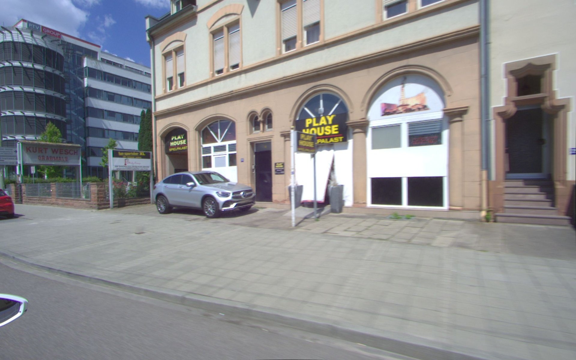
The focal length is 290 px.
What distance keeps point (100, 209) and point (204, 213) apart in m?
6.93

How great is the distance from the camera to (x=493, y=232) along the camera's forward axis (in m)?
6.48

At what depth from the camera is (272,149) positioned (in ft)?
39.0

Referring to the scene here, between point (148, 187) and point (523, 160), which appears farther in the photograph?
point (148, 187)

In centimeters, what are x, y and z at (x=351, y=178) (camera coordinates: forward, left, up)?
(1018, -217, 25)

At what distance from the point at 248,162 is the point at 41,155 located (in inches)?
837

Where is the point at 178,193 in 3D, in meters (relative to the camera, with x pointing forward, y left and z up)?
(11.11, 4.16, -0.27)

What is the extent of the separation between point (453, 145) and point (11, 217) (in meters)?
18.2

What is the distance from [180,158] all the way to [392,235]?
14.2m

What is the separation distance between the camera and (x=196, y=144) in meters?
14.8

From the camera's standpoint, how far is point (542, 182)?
7.96 meters

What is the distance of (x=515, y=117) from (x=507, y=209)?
308 centimetres

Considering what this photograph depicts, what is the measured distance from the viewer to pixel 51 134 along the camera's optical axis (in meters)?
38.4

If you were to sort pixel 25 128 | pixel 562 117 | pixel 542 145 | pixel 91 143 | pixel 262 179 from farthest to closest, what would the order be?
pixel 91 143 > pixel 25 128 > pixel 262 179 > pixel 542 145 > pixel 562 117

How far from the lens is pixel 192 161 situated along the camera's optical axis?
590 inches

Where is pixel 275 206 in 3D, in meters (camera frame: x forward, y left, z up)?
(11.75, 0.50, -0.81)

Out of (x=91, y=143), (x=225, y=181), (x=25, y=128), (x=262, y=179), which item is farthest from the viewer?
(x=91, y=143)

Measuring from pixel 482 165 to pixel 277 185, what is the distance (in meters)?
6.89

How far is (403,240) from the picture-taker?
6206 mm

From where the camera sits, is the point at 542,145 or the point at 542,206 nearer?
the point at 542,206

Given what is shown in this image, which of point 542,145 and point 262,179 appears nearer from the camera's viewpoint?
point 542,145

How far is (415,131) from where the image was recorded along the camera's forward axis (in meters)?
8.96

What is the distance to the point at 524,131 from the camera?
28.4 feet
